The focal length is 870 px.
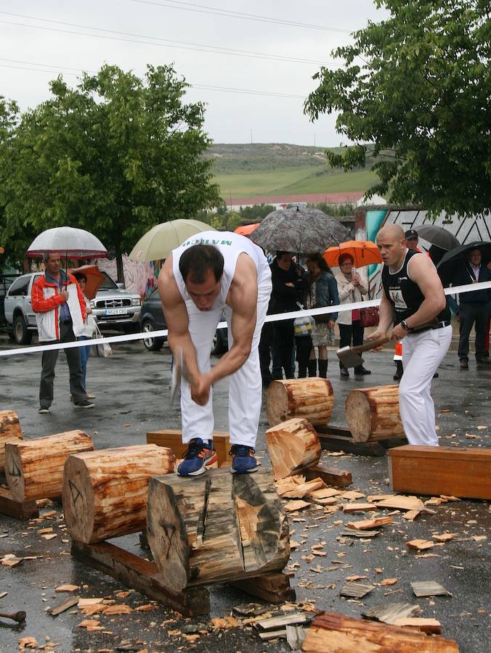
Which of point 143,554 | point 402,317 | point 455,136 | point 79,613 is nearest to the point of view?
point 79,613

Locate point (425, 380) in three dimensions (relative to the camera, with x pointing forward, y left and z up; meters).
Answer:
(7.03, -1.46, -0.44)

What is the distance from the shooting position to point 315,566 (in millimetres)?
5207

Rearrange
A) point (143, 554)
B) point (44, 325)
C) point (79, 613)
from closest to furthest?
1. point (79, 613)
2. point (143, 554)
3. point (44, 325)

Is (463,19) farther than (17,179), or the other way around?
(17,179)

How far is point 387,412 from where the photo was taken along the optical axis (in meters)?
8.32

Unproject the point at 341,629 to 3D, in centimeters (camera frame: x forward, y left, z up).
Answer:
(384, -42, -134)

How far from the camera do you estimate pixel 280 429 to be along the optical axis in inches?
287

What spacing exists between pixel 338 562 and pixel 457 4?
17.5m

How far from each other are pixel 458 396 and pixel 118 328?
52.5ft

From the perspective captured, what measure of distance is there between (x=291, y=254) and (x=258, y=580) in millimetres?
8052

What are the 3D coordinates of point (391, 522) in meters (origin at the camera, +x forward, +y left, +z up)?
(6.00, -1.01, -1.36)

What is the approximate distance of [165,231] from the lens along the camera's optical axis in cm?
1506

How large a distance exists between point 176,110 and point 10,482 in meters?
27.0

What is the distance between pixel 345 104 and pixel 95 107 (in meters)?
13.3

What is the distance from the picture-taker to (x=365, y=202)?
23594 mm

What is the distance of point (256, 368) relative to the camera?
16.9ft

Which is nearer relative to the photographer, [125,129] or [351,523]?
[351,523]

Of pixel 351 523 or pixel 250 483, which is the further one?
pixel 351 523

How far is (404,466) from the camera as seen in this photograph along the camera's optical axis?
261 inches

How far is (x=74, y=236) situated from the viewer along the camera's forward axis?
48.3 ft

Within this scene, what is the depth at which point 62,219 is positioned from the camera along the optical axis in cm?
3061

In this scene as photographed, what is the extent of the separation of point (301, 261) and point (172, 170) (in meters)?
9.55
